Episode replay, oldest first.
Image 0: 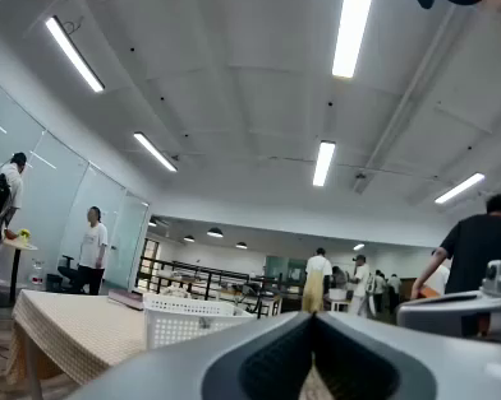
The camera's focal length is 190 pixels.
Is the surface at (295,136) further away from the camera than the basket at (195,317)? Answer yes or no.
yes
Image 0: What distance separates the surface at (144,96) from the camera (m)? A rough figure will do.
3.2 m
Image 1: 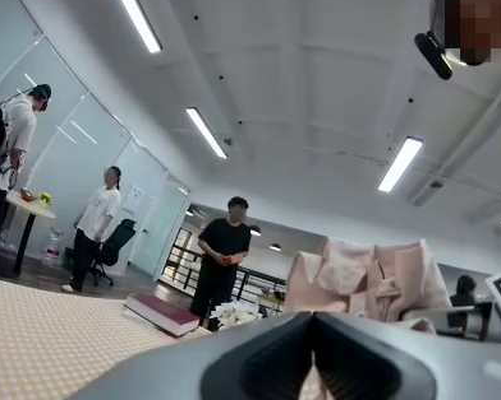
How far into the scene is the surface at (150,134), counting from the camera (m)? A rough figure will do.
3.6 m
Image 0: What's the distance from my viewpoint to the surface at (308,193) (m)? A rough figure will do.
4.5 m
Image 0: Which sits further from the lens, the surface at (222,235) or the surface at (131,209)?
the surface at (222,235)
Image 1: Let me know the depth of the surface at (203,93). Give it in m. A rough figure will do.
3.4 m
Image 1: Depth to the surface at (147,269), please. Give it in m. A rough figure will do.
4.1 m
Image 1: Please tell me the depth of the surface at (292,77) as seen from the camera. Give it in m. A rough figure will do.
2.6 m
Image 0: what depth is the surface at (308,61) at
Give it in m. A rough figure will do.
2.2 m
